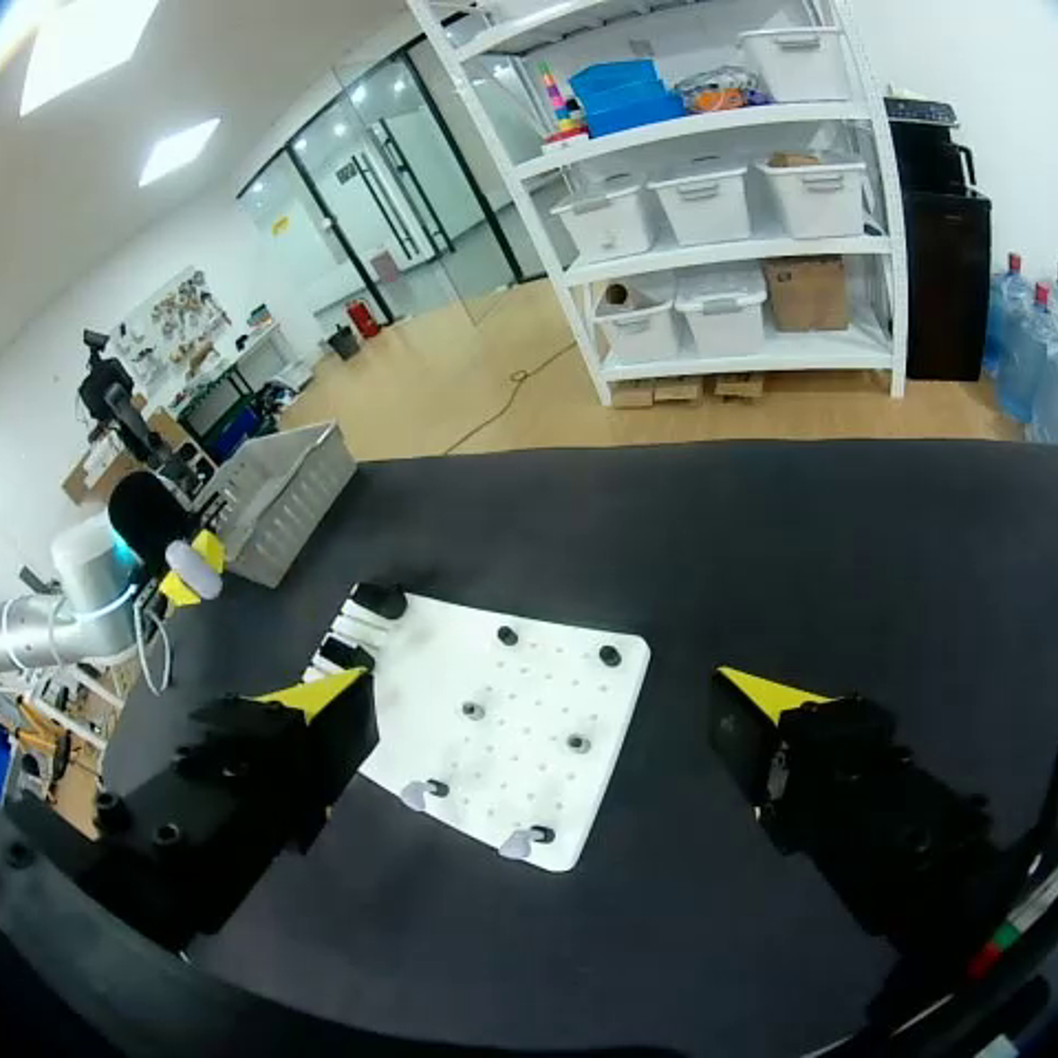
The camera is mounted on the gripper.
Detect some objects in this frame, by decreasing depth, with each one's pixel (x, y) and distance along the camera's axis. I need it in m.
- white storage bin: [649, 331]; 1.529 m
- white storage bin: [721, 307]; 1.339 m
- cardboard box: [807, 294]; 1.308 m
- white metal shelf: [862, 344]; 1.291 m
- white storage bin: [611, 219]; 1.241 m
- white metal shelf: [770, 241]; 1.096 m
- white storage bin: [704, 199]; 1.083 m
- white storage bin: [823, 199]; 0.896 m
- gray plastic crate: [239, 552]; 0.449 m
- white pegboard: [510, 732]; 0.278 m

